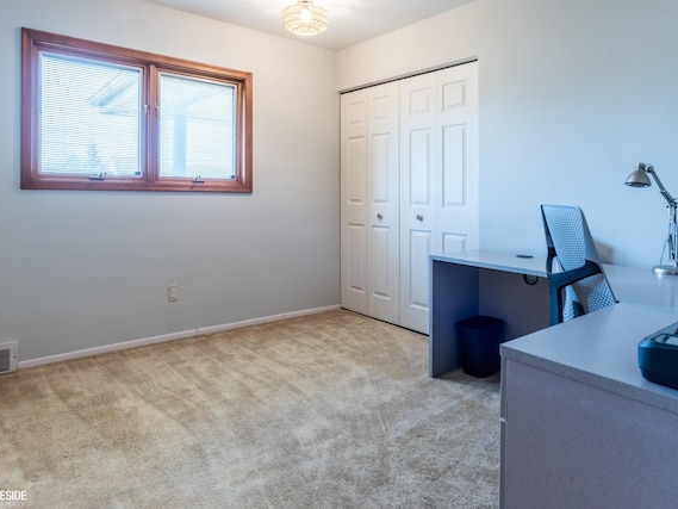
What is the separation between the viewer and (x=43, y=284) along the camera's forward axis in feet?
9.69

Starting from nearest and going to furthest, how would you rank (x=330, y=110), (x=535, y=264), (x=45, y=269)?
1. (x=535, y=264)
2. (x=45, y=269)
3. (x=330, y=110)

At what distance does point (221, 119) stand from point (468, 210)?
6.90 feet

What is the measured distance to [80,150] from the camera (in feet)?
10.1

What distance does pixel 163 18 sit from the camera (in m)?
3.32

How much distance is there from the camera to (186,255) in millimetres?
3537

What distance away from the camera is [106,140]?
10.4 ft

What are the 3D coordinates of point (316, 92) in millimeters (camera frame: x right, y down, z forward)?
(-208, -1482, 4186)

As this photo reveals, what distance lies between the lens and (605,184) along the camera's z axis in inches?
101

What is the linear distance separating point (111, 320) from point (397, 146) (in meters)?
2.56

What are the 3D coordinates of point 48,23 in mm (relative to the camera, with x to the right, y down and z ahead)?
(-1837, -1460, 2880)

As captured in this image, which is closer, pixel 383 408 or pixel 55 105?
pixel 383 408

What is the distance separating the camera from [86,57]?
307 centimetres

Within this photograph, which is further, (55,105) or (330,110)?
(330,110)

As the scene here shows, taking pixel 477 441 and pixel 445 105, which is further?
pixel 445 105

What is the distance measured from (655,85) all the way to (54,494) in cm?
325

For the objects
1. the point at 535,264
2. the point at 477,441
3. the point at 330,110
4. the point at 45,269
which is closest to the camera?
the point at 477,441

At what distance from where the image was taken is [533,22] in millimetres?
2813

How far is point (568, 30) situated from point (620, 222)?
45.1 inches

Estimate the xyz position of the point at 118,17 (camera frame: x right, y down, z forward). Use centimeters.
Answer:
(-151, -163, 313)

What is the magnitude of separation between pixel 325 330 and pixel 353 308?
0.69 meters

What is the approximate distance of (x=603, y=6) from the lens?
8.24 feet

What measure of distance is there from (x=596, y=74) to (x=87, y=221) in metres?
3.28
